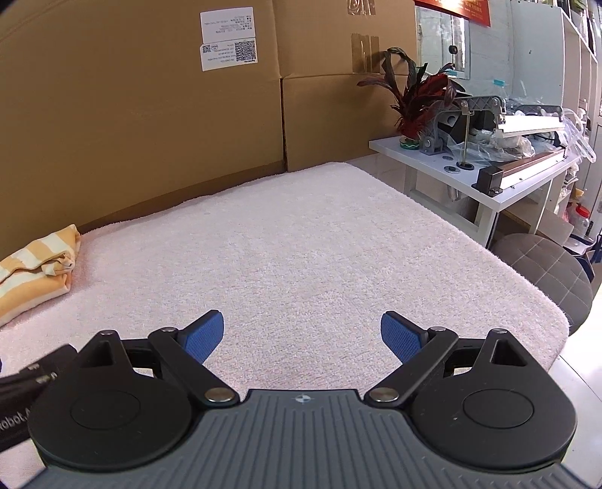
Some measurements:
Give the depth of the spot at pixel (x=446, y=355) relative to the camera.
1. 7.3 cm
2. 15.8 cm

1

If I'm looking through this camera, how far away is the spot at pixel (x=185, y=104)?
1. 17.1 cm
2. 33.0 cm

2

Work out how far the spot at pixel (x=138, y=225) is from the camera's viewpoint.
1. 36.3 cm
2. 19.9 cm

1

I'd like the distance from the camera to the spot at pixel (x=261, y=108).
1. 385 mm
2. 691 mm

1

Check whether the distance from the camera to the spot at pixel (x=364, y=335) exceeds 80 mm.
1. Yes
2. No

1

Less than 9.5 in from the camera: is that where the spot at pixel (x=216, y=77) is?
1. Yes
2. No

2

